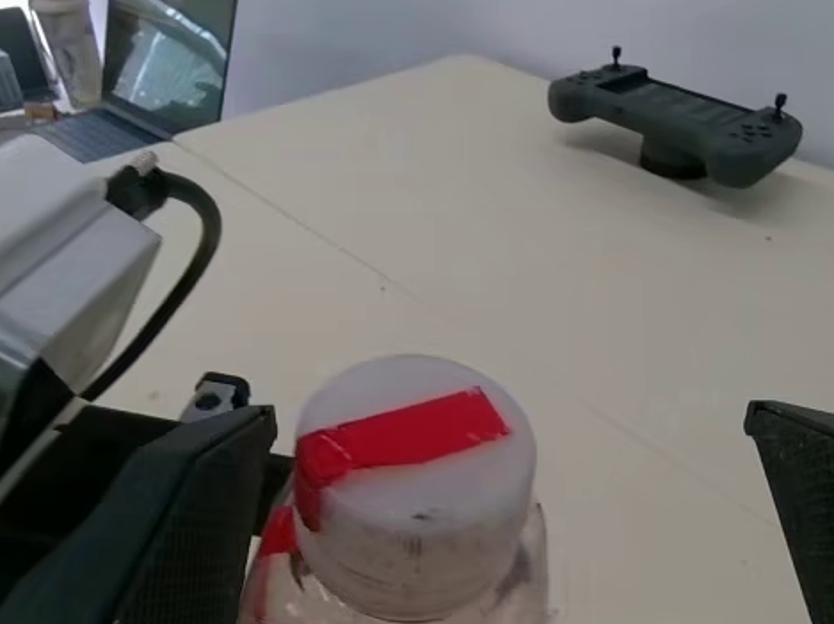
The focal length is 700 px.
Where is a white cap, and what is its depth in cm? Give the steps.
Pixel: (409, 539)
Edge pixels: (326, 486), (531, 490)
Apparent span = sqrt((531 - 326)^2 + (490 - 486)^2) = 205 px
Real span: about 2.9 cm
Depth = focal length * real span / apparent span = 700 * 2.9 / 205 = 9.9 cm
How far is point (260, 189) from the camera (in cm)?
57.4
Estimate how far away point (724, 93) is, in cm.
64.7
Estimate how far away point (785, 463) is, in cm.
9.4
